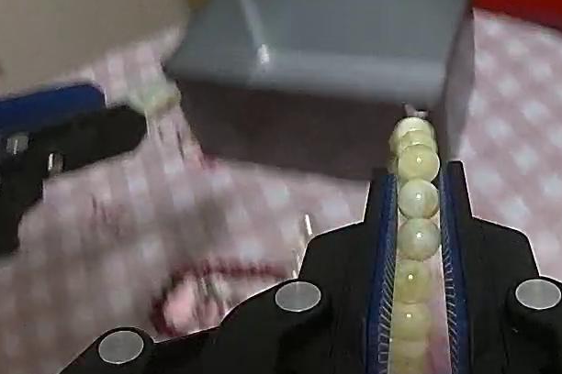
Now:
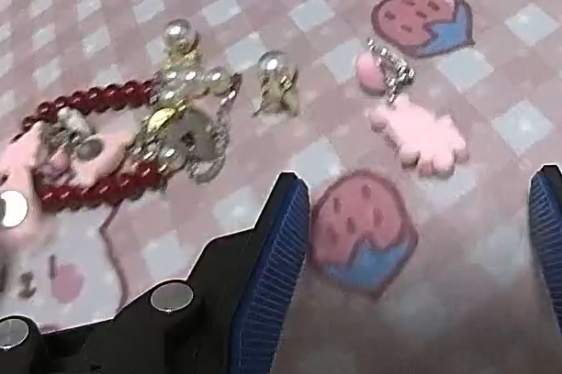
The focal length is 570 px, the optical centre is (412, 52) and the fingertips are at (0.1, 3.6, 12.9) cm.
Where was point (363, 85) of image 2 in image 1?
[436, 275]
